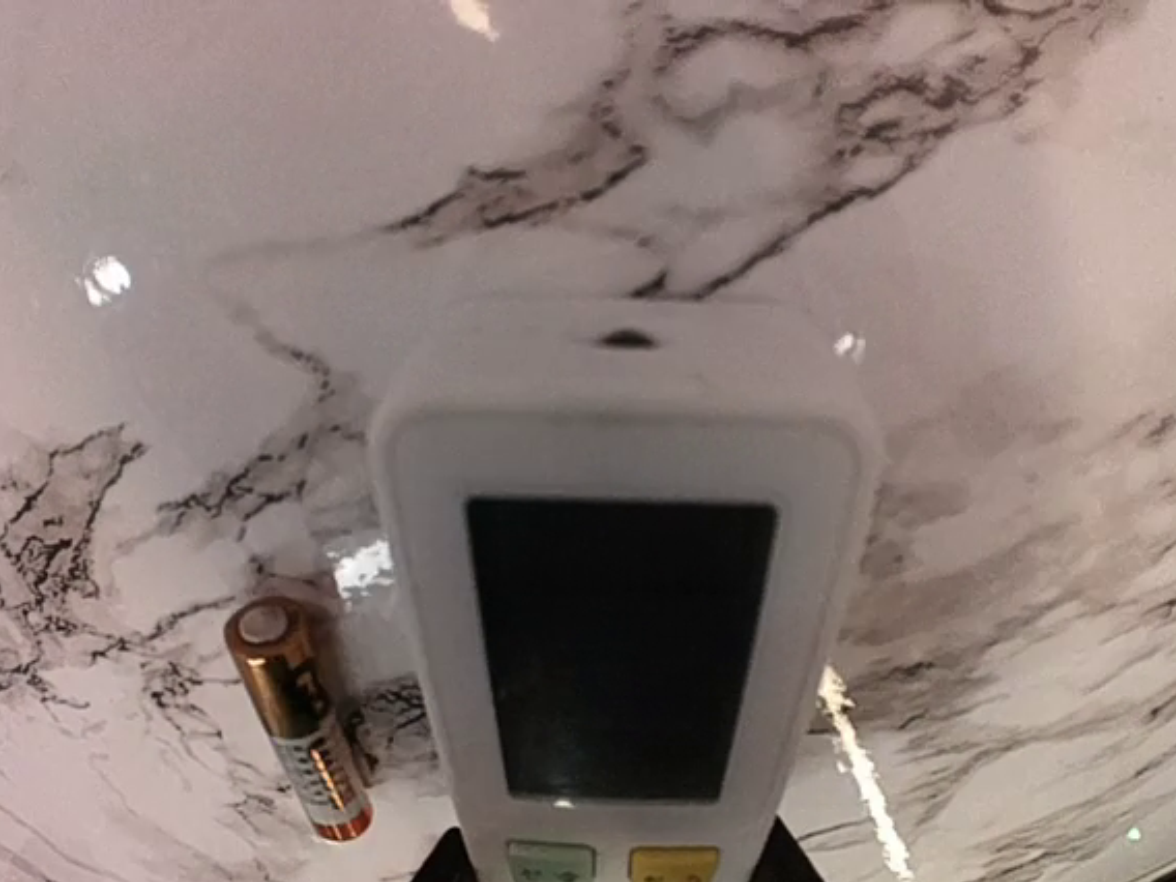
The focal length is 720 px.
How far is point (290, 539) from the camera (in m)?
0.07
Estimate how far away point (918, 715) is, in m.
0.09
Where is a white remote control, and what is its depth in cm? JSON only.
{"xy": [620, 624], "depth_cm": 5.5}
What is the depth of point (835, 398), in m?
0.05
